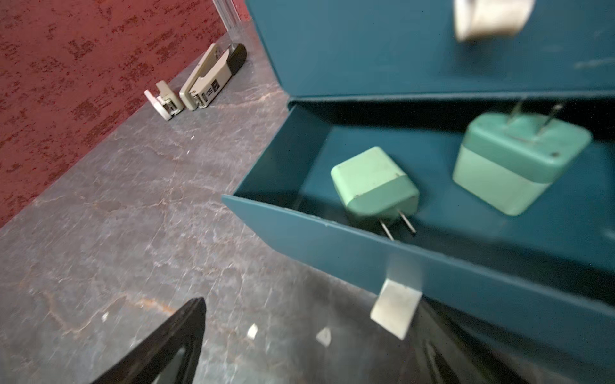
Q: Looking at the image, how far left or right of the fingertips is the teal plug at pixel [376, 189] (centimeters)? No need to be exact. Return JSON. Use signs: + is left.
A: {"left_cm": -4}
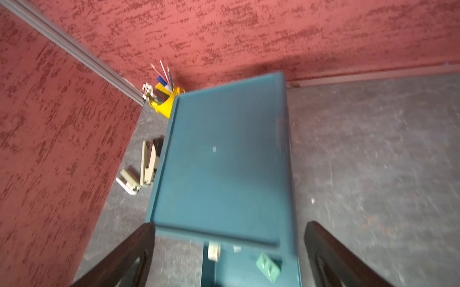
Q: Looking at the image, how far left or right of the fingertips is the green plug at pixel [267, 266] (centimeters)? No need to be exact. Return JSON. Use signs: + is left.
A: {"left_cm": -7}
